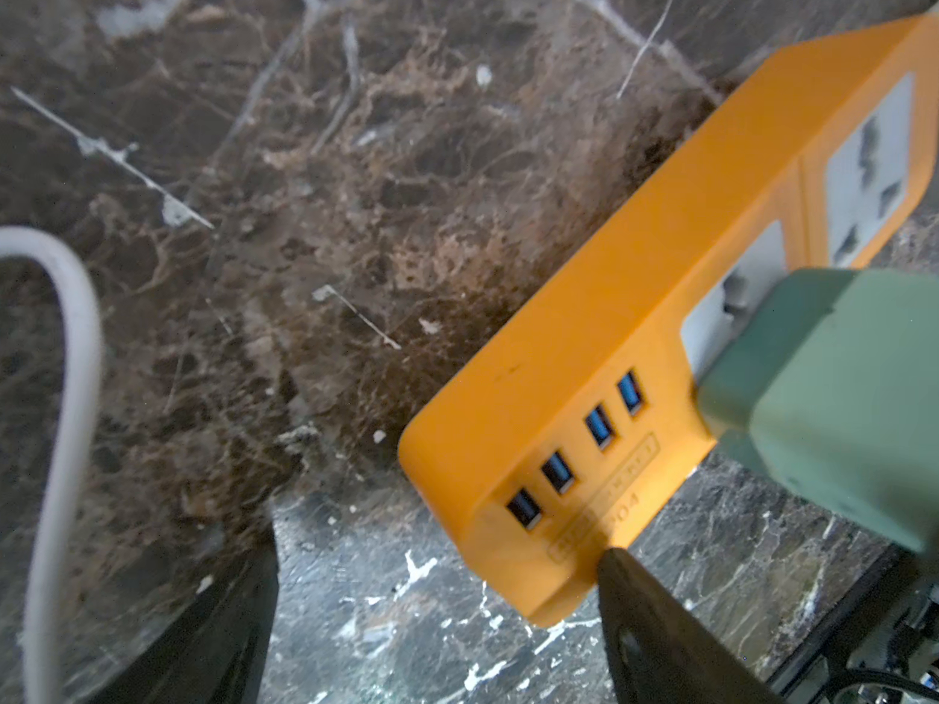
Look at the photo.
Q: How far to the left or right of where the gripper is pointing is the orange power strip? Use a full sentence.
A: Measured sideways from the fingers, the position of the orange power strip is 2.6 centimeters to the right.
Q: In camera terms, does the TCP go up or down to point at the orange power strip? Use a full sentence.
A: In the gripper's camera frame, the direction toward the orange power strip is up.
Q: please estimate depth for the orange power strip
Answer in a sentence.
A: The distance between the camera and the orange power strip comes out to 7.8 centimeters.
